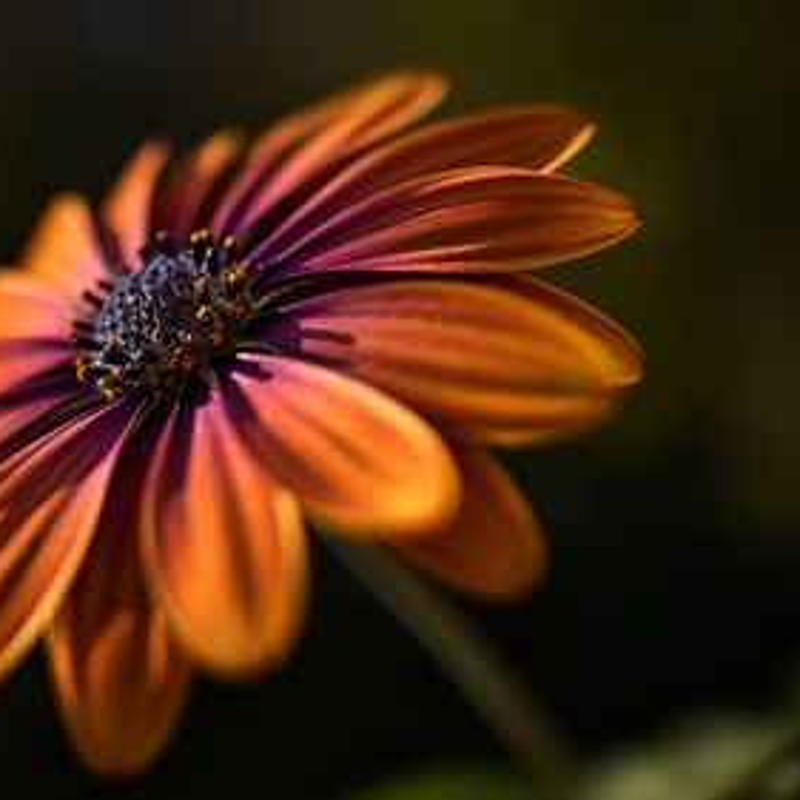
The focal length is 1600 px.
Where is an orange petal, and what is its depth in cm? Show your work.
Position in the image: (471, 351)
Edge pixels: (260, 331), (639, 377)
Span in pixels = sqrt((639 - 260)^2 + (377 - 331)^2) = 382 px
Real span ≈ 2.4 cm
Distance = focal length * real span / span in pixels = 1600 * 2.4 / 382 = 10.1 cm
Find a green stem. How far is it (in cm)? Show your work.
Position in the image: (462, 659)
Edge pixels: (337, 536), (567, 778)
Span in pixels = sqrt((567 - 337)^2 + (778 - 536)^2) = 334 px
Real span ≈ 2.8 cm
Distance = focal length * real span / span in pixels = 1600 * 2.8 / 334 = 13.4 cm
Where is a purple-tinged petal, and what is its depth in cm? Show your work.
Position in the image: (223, 548)
Edge pixels: (186, 402), (254, 676)
Span in pixels = sqrt((254 - 186)^2 + (676 - 402)^2) = 282 px
Real span ≈ 1.6 cm
Distance = focal length * real span / span in pixels = 1600 * 1.6 / 282 = 9.1 cm
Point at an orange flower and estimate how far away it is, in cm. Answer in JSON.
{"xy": [217, 414], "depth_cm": 10.8}
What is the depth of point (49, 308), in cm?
14.0
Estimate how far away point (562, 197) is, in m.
0.11
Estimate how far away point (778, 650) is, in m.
0.18
